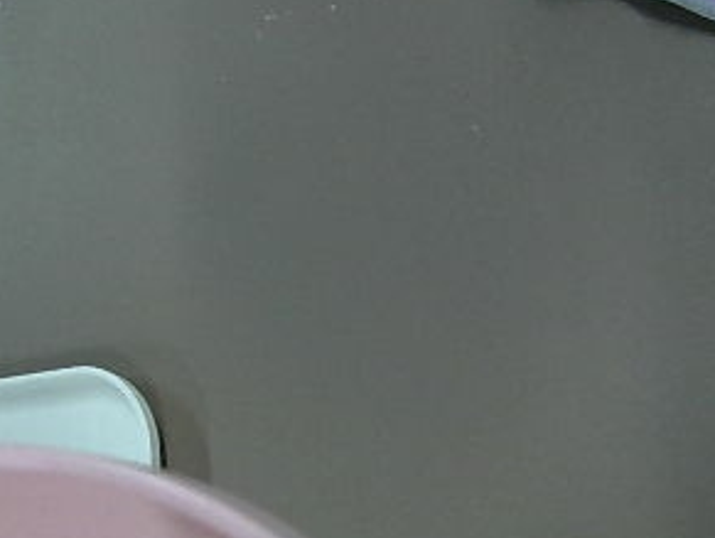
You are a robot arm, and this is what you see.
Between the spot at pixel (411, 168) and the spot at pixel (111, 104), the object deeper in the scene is the spot at pixel (111, 104).
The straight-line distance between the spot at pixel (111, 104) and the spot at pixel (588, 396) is 23.8 centimetres.
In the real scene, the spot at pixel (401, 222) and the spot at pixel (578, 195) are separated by 6.6 centimetres, point to point.
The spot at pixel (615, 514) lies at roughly 35.7 centimetres from the camera.
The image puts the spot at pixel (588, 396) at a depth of 36.7 centimetres.
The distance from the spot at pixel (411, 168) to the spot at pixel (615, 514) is 14.1 centimetres.
